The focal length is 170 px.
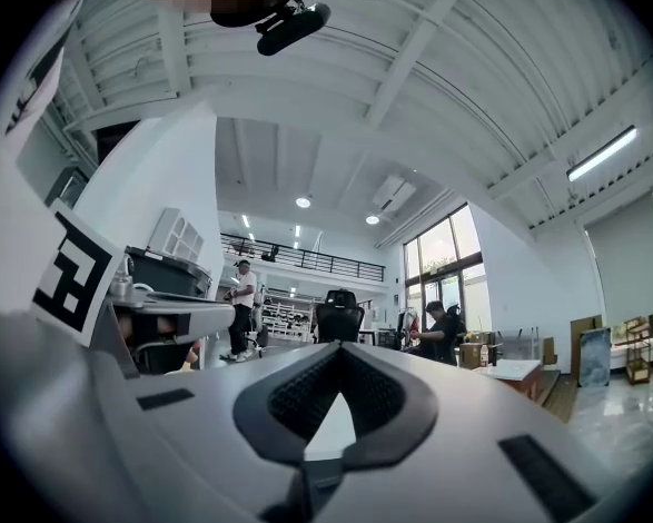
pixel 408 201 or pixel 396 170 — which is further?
pixel 408 201

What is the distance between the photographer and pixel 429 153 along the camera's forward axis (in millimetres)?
1341

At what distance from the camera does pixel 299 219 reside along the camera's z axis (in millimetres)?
7030

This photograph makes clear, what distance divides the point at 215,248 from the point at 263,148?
380.7cm

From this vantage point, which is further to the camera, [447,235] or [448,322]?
[447,235]

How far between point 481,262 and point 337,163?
520.1 centimetres

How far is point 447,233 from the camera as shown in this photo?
4.606 m

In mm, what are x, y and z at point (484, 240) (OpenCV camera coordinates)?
(3774, -490, 3053)

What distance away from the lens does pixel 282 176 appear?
19.698 ft

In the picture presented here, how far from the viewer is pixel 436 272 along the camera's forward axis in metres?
4.787

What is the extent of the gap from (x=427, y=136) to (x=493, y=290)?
3.534 m

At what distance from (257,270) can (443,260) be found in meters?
6.517

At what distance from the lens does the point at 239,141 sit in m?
4.578

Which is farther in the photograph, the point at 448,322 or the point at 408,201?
the point at 408,201

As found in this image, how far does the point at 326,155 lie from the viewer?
4900 mm

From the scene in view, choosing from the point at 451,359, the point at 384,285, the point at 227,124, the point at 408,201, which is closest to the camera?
the point at 451,359

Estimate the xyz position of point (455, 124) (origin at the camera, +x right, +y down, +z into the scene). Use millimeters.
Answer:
(1216, -1333, 1070)

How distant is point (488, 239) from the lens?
292.8cm

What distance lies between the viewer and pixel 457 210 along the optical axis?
4.265 metres

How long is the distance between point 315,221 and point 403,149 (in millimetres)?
6003

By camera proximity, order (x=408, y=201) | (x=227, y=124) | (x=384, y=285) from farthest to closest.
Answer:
(x=384, y=285) → (x=408, y=201) → (x=227, y=124)

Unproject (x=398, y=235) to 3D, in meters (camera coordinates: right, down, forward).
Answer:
(2.934, -1.066, 6.422)

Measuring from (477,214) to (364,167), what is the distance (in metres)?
3.657
